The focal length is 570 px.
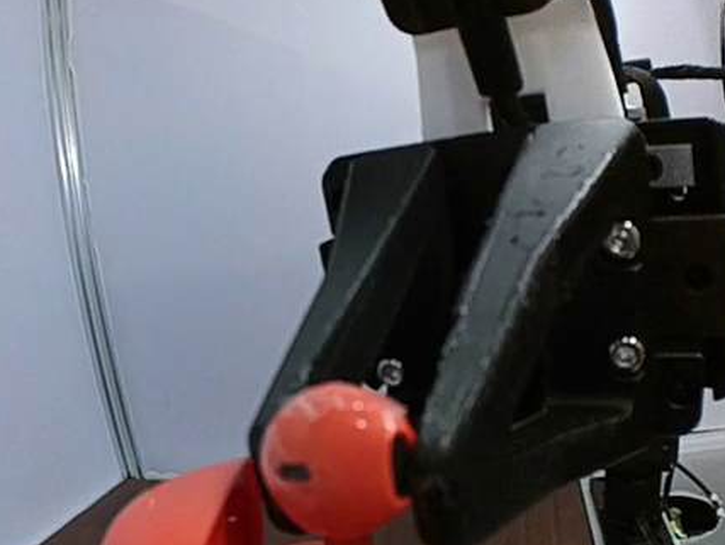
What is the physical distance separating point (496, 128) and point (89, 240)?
0.90 metres

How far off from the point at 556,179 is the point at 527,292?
0.085ft

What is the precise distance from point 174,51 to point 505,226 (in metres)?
0.88

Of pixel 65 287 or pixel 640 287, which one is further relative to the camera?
pixel 65 287

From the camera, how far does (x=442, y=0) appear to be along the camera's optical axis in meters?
0.10

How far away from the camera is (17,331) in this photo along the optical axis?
72.1 centimetres

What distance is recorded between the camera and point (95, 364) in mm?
881

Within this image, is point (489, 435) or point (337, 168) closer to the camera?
point (489, 435)

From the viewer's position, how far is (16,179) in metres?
0.76

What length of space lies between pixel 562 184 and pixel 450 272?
39 mm

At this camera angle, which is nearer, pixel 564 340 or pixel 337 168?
pixel 564 340

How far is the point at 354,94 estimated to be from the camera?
2.508 ft

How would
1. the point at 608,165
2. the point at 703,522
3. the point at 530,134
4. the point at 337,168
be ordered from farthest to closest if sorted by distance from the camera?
the point at 703,522
the point at 337,168
the point at 530,134
the point at 608,165

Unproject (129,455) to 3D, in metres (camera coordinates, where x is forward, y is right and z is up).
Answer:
(0.901, -0.406, -0.315)

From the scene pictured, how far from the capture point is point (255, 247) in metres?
0.82

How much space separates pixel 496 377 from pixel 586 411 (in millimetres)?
45

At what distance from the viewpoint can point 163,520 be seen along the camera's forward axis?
0.199 ft

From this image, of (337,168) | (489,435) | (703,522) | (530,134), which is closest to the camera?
(489,435)

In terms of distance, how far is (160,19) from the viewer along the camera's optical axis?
2.689 ft

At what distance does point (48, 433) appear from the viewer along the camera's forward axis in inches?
29.14

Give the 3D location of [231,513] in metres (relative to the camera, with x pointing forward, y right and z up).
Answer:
(0.068, -0.017, -0.031)

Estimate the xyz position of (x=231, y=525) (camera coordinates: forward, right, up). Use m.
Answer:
(0.067, -0.017, -0.032)

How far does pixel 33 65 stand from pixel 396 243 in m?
0.97
